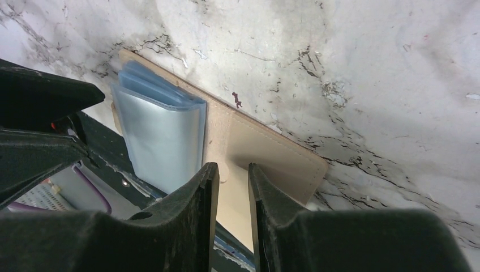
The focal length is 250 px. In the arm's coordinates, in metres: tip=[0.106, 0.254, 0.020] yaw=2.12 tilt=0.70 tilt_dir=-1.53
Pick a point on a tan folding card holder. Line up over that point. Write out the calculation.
Tan folding card holder: at (242, 143)
Where the gripper would land: (240, 161)
Offset right in the image ≈ 0.001 m
Offset up in the image ≈ 0.015 m
Image right, in the arm's axes = (cos(yaw), sin(yaw)) = (cos(2.12), sin(2.12)) = (-0.522, 0.853)
Image up, in the arm's axes = (-sin(yaw), cos(yaw)) = (-0.853, -0.522)
Move = offset right · image right + offset up · image up = 0.001 · (-0.522, 0.853) + 0.015 · (-0.853, -0.522) = (-0.013, -0.007) m
New position = tip + move = (0.106, 0.254) + (-0.013, -0.007) = (0.093, 0.247) m
Distance to move = √((-0.013)² + (-0.007)²) = 0.015 m
Lined up to begin with (within 0.02 m)? 0.015 < 0.02, so yes
